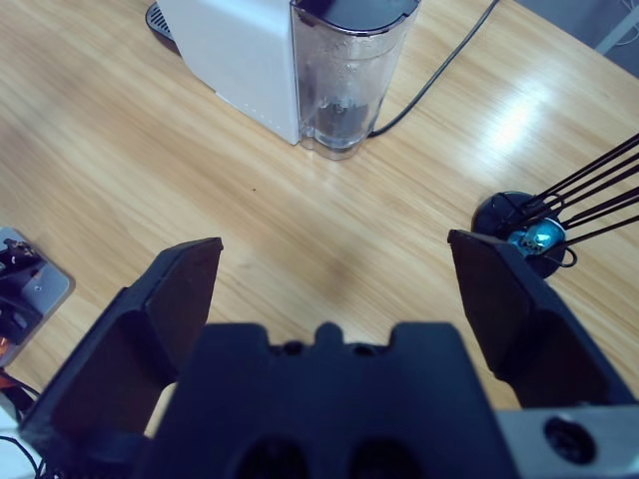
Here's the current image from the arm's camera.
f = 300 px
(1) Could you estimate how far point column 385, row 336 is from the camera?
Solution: Around 31.6 centimetres.
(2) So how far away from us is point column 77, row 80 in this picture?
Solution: Around 37.0 centimetres.
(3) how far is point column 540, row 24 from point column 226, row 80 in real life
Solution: Around 48.2 centimetres.
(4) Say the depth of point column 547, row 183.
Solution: Around 37.5 centimetres.
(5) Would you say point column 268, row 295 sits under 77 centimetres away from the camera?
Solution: Yes.
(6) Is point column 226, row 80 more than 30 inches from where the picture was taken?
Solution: No.
